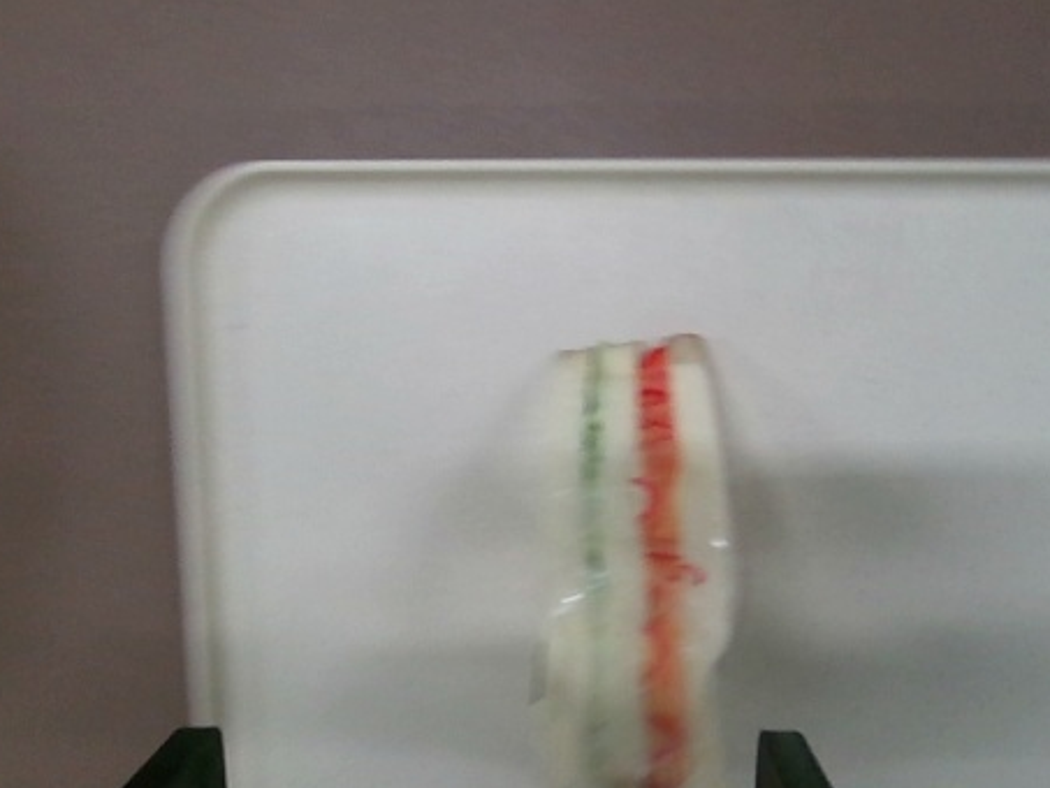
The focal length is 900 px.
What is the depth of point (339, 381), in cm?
29.5
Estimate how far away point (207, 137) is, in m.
0.29
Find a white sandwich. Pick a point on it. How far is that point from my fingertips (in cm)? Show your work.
Where the fingertips would meet: pixel (498, 740), depth ≈ 16.3 cm
White sandwich: pixel (633, 594), depth ≈ 25.2 cm
Forward = object depth - fingertip depth = 25.2 - 16.3 = 8.9 cm
Right of the fingertips ≈ 3.1 cm
Down from the fingertips ≈ -1.3 cm
Distance = √(forward² + right² + down²) = √(8.9² + 3.1² + (-1.3)²) = 9.5 cm
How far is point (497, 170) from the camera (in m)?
0.28
